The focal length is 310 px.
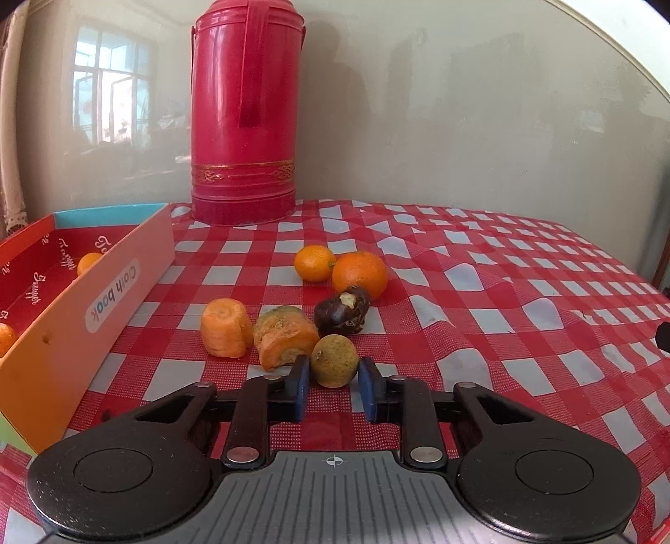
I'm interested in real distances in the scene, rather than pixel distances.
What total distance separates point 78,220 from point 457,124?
0.59m

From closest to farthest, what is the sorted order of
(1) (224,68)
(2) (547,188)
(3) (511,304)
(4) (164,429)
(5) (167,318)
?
(4) (164,429)
(5) (167,318)
(3) (511,304)
(1) (224,68)
(2) (547,188)

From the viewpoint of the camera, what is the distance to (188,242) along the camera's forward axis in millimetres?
321

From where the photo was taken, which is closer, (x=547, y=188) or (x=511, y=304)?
(x=511, y=304)

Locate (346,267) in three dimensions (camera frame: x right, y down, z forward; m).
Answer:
(0.008, -0.016, 0.227)

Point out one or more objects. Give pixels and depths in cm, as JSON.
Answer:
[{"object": "bigger orange", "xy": [359, 273], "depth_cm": 22.3}, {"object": "tall red thermos", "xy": [244, 112], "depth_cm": 30.0}, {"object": "orange cardboard box", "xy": [83, 301], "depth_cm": 13.4}, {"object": "small brownish-green round fruit", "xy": [335, 361], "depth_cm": 15.0}, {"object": "dark brown fruit", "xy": [342, 310], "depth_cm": 18.5}]

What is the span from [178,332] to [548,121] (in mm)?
730

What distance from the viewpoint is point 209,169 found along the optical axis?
35.0 cm

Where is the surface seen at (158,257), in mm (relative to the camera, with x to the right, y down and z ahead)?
(-153, -28, 241)

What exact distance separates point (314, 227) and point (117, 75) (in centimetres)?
48.5

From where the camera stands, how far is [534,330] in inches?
8.53

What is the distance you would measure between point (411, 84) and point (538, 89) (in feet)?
0.96

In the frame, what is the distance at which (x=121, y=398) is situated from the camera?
5.33 inches

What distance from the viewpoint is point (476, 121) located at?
47.7cm

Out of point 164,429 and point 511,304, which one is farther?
point 511,304

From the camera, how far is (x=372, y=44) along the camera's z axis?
0.40 m

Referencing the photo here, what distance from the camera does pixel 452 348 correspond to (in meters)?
0.19

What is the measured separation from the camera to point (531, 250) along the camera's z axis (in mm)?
382
